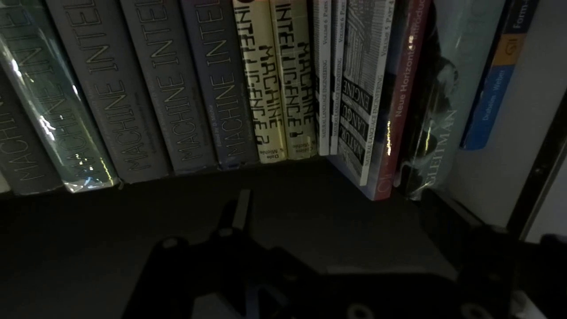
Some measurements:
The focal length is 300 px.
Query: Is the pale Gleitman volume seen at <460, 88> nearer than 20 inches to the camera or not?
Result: Yep
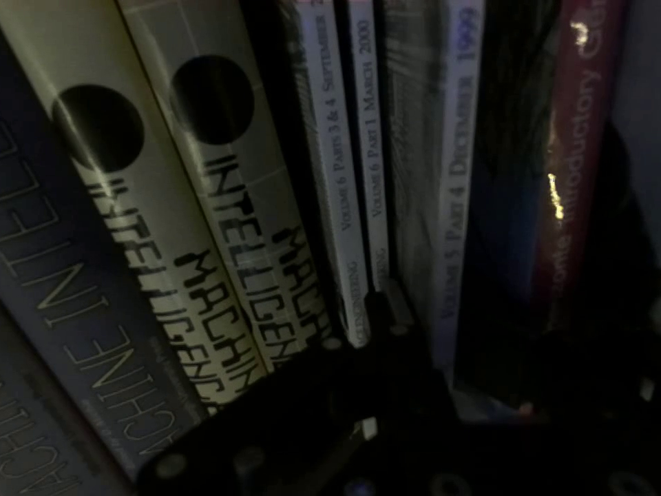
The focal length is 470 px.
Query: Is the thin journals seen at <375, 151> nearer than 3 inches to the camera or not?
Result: Nope
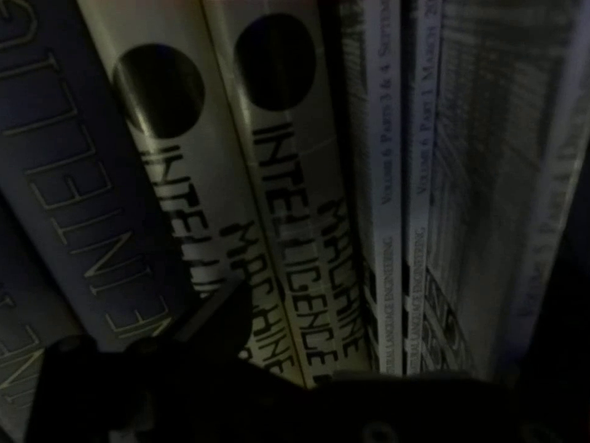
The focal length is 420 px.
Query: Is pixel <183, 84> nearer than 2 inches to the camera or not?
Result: Nope
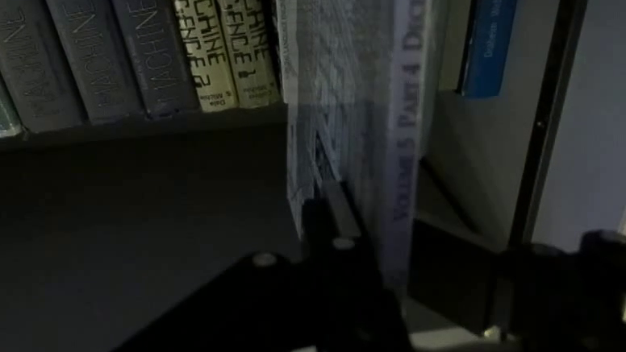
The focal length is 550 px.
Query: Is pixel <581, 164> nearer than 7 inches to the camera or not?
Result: Nope
